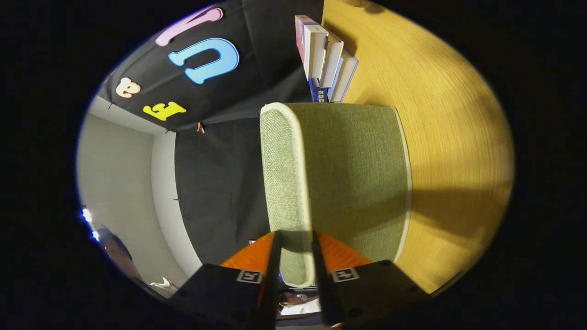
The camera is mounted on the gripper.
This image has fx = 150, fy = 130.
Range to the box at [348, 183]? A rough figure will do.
6in from the camera.
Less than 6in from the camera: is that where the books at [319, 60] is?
Nope
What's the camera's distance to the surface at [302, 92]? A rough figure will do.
Estimated at 35in.
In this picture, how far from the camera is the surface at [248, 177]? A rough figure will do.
41in or so.
